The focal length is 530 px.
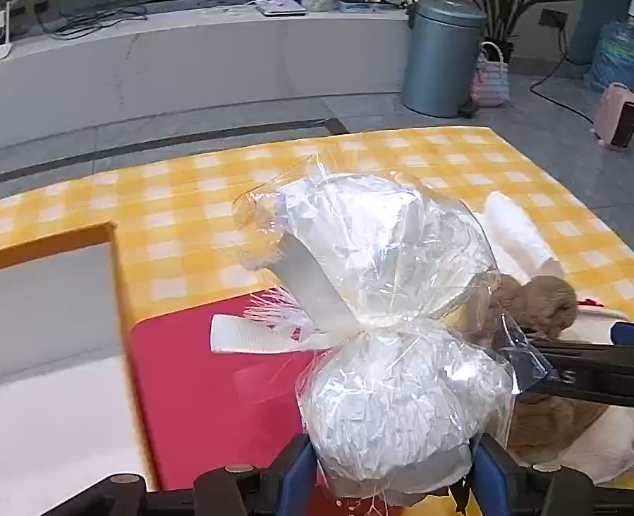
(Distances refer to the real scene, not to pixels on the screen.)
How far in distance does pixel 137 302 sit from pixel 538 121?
181.1 cm

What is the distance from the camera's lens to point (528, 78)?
224.5 centimetres

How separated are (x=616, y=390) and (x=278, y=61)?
165.4cm

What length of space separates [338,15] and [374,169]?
50.12 inches

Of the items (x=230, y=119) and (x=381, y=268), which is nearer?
(x=381, y=268)

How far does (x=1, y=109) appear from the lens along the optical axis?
141.4 centimetres

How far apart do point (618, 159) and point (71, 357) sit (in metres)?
1.87

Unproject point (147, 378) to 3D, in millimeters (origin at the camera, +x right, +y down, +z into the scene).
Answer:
(-78, 52, 226)

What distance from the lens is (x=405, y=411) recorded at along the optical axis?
118mm

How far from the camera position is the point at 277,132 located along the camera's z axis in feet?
5.15

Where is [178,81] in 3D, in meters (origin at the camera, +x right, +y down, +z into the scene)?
(-0.454, -0.568, 1.596)

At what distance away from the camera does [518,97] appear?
1998mm

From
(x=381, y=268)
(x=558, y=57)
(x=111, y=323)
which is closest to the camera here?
(x=381, y=268)

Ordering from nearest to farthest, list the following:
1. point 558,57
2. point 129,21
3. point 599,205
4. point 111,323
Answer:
point 111,323 < point 599,205 < point 129,21 < point 558,57

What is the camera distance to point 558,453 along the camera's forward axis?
30.3 centimetres

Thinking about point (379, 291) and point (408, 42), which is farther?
point (408, 42)

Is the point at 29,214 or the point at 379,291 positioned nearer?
the point at 379,291

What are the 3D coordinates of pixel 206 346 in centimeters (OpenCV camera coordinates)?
(-5.2, 4.0, 24.2)

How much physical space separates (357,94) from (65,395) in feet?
5.50

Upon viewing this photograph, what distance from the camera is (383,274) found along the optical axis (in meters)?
0.13

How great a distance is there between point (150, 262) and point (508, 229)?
32.4cm

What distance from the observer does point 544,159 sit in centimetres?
158.1

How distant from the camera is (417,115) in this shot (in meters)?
1.74
